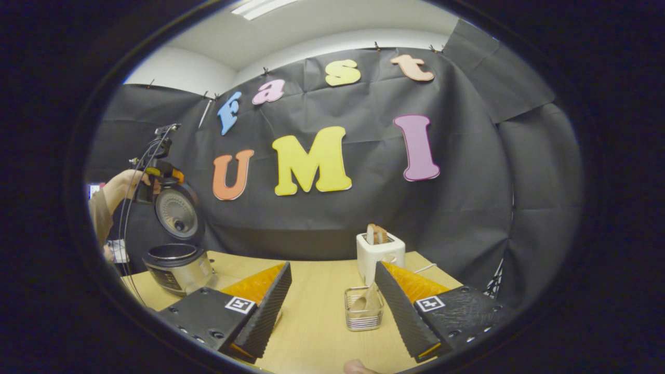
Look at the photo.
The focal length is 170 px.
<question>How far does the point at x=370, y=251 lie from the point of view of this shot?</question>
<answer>43 cm</answer>
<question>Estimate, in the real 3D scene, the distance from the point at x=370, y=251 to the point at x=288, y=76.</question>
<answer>119 cm</answer>
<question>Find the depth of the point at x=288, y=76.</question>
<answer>79 cm</answer>
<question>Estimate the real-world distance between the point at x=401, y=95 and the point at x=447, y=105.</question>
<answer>23 cm</answer>
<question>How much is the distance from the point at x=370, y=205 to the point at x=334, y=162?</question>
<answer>25 cm</answer>
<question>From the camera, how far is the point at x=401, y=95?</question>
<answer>59 cm</answer>
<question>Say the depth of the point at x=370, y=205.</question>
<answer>65 cm</answer>
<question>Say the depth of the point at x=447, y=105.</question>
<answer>52 cm</answer>
